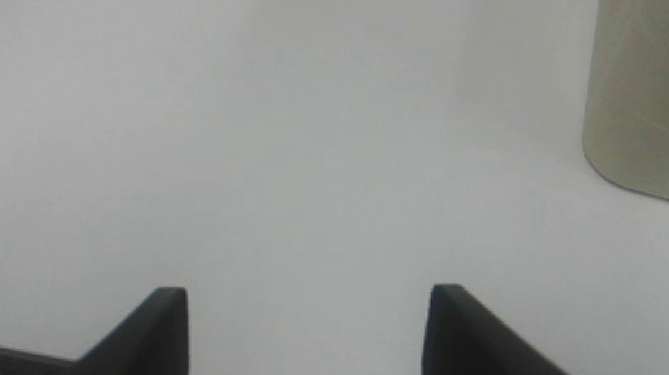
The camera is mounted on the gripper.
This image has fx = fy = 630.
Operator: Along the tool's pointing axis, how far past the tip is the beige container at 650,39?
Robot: Around 0.198 m to go.
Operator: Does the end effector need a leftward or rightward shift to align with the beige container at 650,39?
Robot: It's right for the beige container at 650,39.
